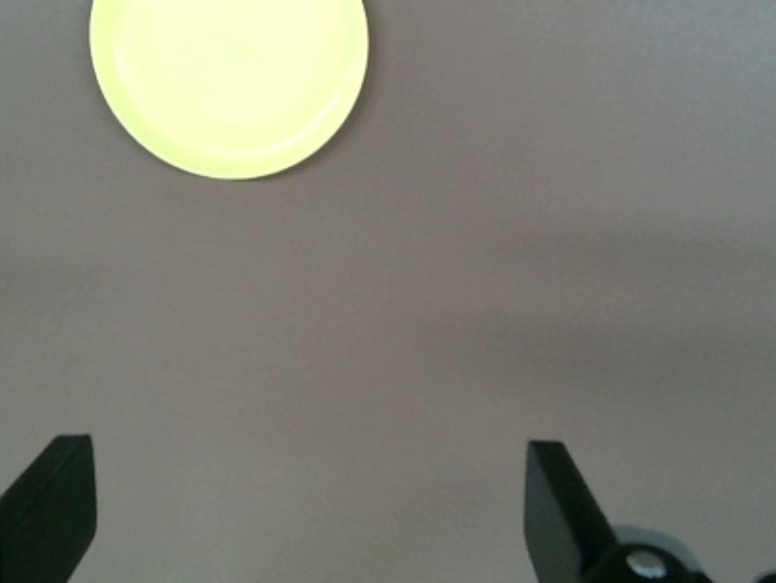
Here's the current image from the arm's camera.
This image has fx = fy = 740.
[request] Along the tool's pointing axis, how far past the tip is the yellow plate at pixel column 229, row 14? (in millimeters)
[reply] 353 mm
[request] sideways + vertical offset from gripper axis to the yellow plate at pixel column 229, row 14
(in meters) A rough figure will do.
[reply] 0.08 m left and 0.14 m up
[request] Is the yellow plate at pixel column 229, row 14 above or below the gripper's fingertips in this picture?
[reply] above
